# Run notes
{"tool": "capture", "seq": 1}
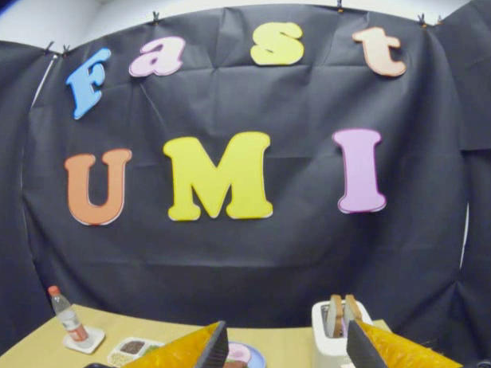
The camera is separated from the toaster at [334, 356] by 0.319 meters.
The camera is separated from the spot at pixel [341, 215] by 0.762 meters.
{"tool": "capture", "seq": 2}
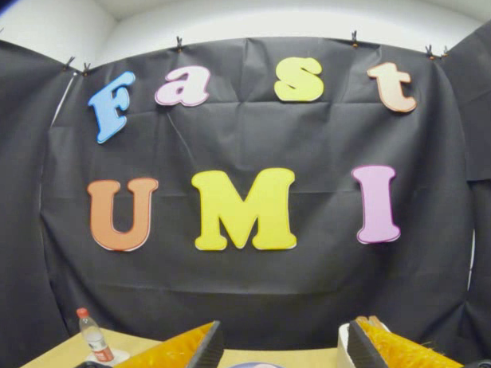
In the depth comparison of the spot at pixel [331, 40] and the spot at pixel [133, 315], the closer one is the spot at pixel [133, 315].
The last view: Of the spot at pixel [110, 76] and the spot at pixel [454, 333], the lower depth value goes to the spot at pixel [454, 333].
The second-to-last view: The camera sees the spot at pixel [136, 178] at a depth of 0.832 meters.
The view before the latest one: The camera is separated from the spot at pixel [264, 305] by 0.761 meters.
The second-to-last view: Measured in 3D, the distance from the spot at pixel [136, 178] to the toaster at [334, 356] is 0.816 meters.
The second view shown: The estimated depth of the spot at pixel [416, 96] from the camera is 0.860 meters.
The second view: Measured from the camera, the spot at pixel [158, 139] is 0.929 meters away.
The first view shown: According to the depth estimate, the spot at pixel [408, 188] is 0.740 meters from the camera.
